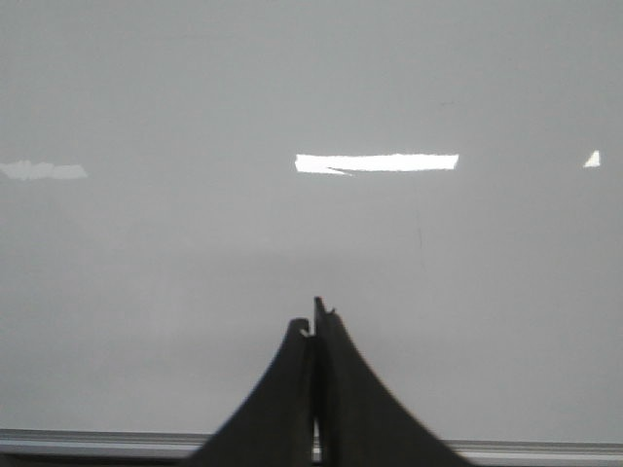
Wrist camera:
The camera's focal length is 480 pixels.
the rail seen at (545,450) L/R of the fingertips ... right
the rail seen at (545,450) ahead of fingertips along the approach axis ... 17.0cm
Up or down in image to aim the gripper at the rail seen at (545,450) ... down
